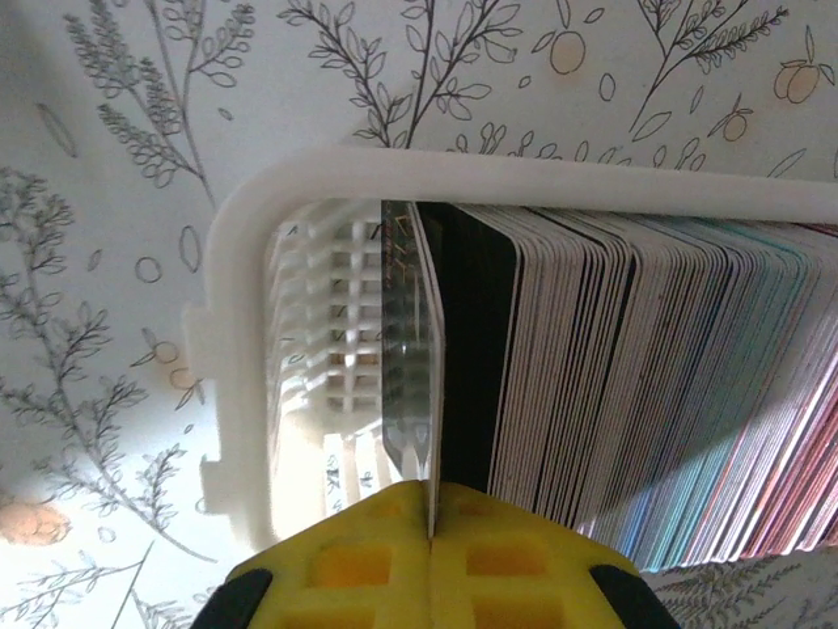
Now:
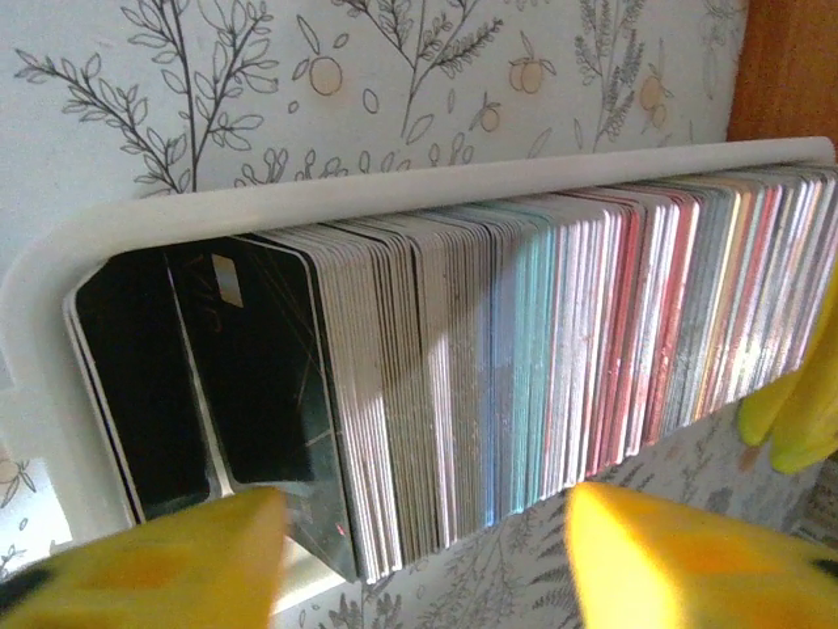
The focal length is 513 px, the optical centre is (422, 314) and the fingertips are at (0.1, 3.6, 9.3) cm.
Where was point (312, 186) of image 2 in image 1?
[535, 167]
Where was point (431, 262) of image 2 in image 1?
[650, 278]
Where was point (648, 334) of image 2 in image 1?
out of view
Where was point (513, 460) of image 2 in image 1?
[666, 516]
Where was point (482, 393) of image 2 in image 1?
[657, 436]
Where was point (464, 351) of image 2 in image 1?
[654, 385]
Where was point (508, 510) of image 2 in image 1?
[642, 566]
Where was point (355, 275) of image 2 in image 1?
[562, 275]
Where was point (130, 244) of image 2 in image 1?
[344, 191]
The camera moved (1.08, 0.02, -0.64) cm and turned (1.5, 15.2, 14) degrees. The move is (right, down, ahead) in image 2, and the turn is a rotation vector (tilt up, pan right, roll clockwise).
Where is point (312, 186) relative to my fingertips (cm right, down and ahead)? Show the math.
Same point in image 1: (535, 167)
Lens distortion: small
Without the rotation = (535, 167) rotated by (-1.5, -15.2, -14) degrees = (362, 177)
Parallax in x = 362 - 312 = 50 px
Pixels from centre = 362 - 422 = -60 px
Depth = (focal length * move right - pixels from centre * move ahead) / parallax = (513 * 1.08 - (-60) * (-0.64)) / 50 = (554.04 - 38.4) / 50 = 515.64 / 50 = 10.3 cm
Right of the camera = (x - centre x) * depth / focal length = (312 - 422) * 10.3 / 513 = -2.2 cm
Down from the camera = (y - centre y) * depth / focal length = (186 - 314) * 10.3 / 513 = -2.6 cm
From the fingertips = (right, down, depth) - fingertips = (-2.2, -2.6, 10.3) - (0.1, 3.6, 9.3) = (-2.3, -6.2, 1.0) cm
Between the fingers? no
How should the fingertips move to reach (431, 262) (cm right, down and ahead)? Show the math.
Same point in image 1: (650, 278)
Lens distortion: small
Without the rotation = (650, 278) rotated by (-1.5, -15.2, -14) degrees = (490, 259)
Parallax in x = 490 - 431 = 59 px
Pixels from centre = 490 - 422 = 68 px
Depth = (focal length * move right - pixels from centre * move ahead) / parallax = (513 * 1.08 - 68 * (-0.64)) / 59 = (554.04 - (-43.52)) / 59 = 597.56 / 59 = 10.1 cm
Right of the camera = (x - centre x) * depth / focal length = (431 - 422) * 10.1 / 513 = 0.2 cm
Down from the camera = (y - centre y) * depth / focal length = (262 - 314) * 10.1 / 513 = -1.0 cm
From the fingertips = (right, down, depth) - fingertips = (0.2, -1.0, 10.1) - (0.1, 3.6, 9.3) = (0.1, -4.6, 0.8) cm
Between the fingers? no
